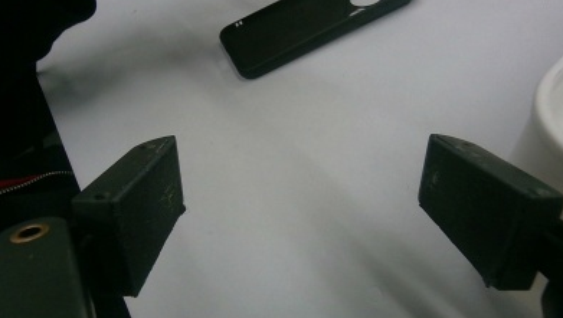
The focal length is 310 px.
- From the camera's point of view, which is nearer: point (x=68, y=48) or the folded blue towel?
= No folded blue towel in view.
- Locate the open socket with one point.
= No open socket in view.
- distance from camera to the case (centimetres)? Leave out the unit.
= 27.2
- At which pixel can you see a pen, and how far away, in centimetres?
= No pen in view.
